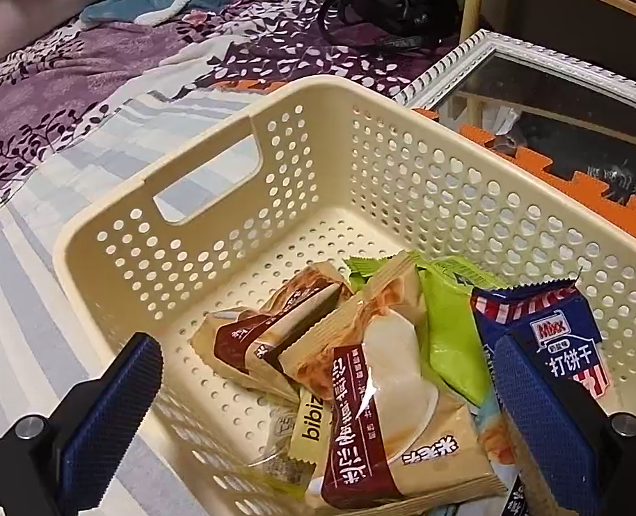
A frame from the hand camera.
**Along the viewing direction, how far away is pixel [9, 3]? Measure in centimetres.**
79.0

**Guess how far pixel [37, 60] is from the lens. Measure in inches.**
31.2

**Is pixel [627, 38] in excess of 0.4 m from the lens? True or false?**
true

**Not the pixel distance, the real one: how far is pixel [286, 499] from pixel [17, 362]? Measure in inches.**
9.2

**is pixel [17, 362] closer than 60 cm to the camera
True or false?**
true

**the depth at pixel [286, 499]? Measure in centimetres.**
18.4

